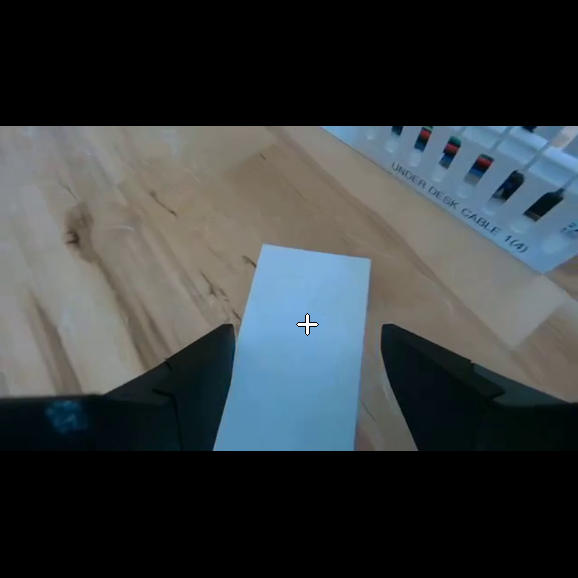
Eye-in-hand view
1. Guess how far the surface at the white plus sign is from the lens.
10.9 cm
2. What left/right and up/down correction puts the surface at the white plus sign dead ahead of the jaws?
left 0.3 cm / up 0.5 cm
